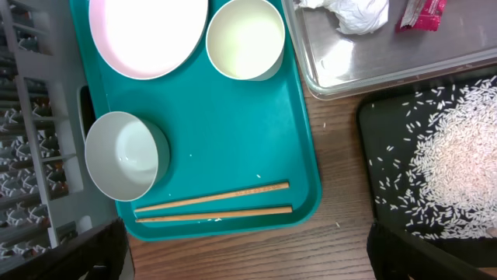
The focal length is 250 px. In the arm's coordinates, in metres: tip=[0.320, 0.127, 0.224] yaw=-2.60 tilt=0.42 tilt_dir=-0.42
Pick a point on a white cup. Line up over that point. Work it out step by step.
White cup: at (245, 30)
Where the gripper would land: (292, 151)
Gap right in the image ≈ -0.040 m
Gap up in the image ≈ 0.125 m
Image right, in the arm's axes = (cos(yaw), sin(yaw)) = (cos(-2.60), sin(-2.60)) = (-0.857, -0.516)
Image up, in the arm's axes = (-sin(yaw), cos(yaw)) = (0.516, -0.857)
Move = gap right × image right + gap up × image up = -0.040 × (-0.857, -0.516) + 0.125 × (0.516, -0.857) = (0.099, -0.086) m
Target = tip + move = (0.320, 0.127) + (0.099, -0.086) = (0.419, 0.041) m
Distance to move = √(0.099² + (-0.086)²) = 0.131 m
Already lined up (within 0.02 m)? 0.131 ≥ 0.02, so no
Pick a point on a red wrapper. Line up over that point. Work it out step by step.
Red wrapper: at (422, 18)
Where the gripper would land: (292, 151)
Gap right in the image ≈ 0.118 m
Gap up in the image ≈ 0.133 m
Image right, in the arm's axes = (cos(yaw), sin(yaw)) = (cos(-2.60), sin(-2.60)) = (-0.857, -0.516)
Image up, in the arm's axes = (-sin(yaw), cos(yaw)) = (0.516, -0.857)
Move = gap right × image right + gap up × image up = 0.118 × (-0.857, -0.516) + 0.133 × (0.516, -0.857) = (-0.032, -0.175) m
Target = tip + move = (0.320, 0.127) + (-0.032, -0.175) = (0.288, -0.048) m
Distance to move = √((-0.032)² + (-0.175)²) = 0.178 m
Already lined up (within 0.02 m)? 0.178 ≥ 0.02, so no
